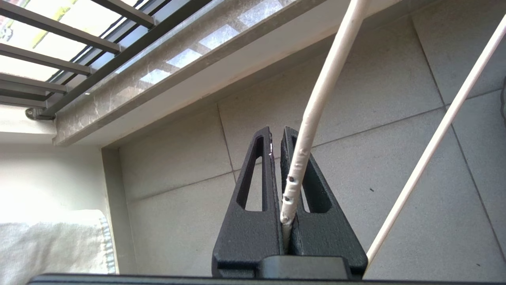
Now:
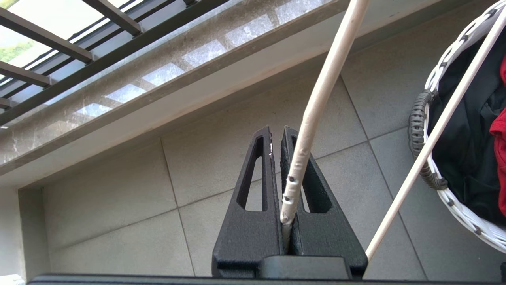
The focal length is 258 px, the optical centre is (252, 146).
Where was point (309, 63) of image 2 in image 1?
[378, 17]
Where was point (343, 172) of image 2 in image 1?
[410, 141]
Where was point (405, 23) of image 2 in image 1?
out of view
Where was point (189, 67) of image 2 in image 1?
[245, 26]
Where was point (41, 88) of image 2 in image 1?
[113, 55]
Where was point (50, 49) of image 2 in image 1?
[119, 17]
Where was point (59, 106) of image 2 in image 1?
[128, 72]
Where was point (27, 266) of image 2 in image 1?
[111, 212]
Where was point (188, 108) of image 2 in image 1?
[244, 72]
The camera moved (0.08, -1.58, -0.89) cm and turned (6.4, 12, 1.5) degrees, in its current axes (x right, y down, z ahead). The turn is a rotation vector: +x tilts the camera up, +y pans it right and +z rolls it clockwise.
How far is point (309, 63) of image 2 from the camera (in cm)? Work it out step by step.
Same point in image 1: (378, 17)
Lens distortion: small
Without the rotation = (378, 17) rotated by (-6.4, -12, -1.5) degrees = (310, 57)
Disparity in y = 57 - 63 = -6 px, too small to triangulate
Depth ≈ 69.6 cm
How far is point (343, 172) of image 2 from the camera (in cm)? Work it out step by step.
Same point in image 1: (410, 141)
Lens distortion: small
Without the rotation = (410, 141) rotated by (-6.4, -12, -1.5) degrees = (344, 166)
Disparity in y = 166 - 172 = -6 px, too small to triangulate
Depth ≈ 68.7 cm
